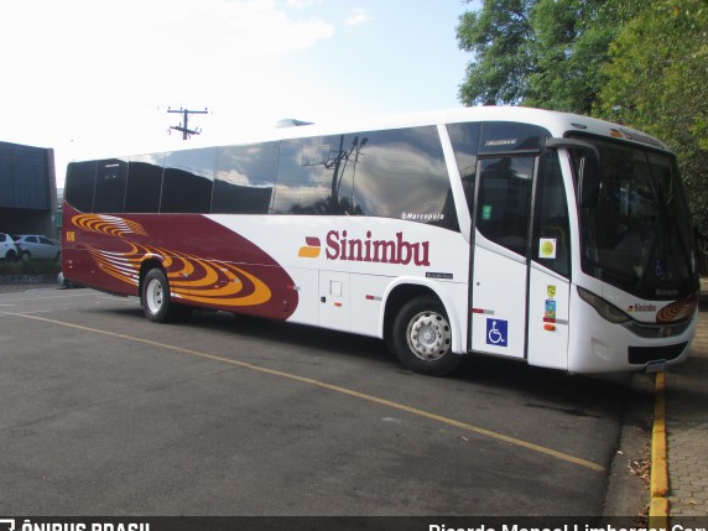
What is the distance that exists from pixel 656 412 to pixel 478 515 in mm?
3645

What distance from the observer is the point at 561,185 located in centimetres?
706

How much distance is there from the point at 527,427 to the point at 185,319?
27.0 feet

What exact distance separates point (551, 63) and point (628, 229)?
1597 centimetres

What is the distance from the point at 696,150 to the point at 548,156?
33.8 feet

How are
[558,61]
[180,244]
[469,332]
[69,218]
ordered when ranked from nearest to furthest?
[469,332], [180,244], [69,218], [558,61]

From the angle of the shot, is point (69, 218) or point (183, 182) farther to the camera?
point (69, 218)

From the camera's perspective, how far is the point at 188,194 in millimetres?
11879

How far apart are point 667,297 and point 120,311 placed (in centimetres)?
1143

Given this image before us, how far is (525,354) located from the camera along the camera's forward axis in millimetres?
7310

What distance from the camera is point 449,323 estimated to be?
8.05 metres

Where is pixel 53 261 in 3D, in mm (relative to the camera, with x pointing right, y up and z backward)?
(-14363, 181, -31879)

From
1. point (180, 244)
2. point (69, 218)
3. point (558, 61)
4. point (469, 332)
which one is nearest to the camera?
point (469, 332)

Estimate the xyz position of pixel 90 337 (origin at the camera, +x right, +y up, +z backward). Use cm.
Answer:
(-426, -116, -1080)

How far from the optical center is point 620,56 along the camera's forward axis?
15.9m

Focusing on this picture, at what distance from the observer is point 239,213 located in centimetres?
1092

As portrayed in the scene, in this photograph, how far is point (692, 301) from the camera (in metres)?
7.65

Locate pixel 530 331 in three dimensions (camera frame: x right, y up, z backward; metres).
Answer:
(1.94, -0.72, -7.25)

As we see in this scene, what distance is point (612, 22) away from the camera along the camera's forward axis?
17640 mm

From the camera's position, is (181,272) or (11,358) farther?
(181,272)

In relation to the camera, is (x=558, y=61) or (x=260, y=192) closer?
(x=260, y=192)

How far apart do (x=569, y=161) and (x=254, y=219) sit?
5354 millimetres

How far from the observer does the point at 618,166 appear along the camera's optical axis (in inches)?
290
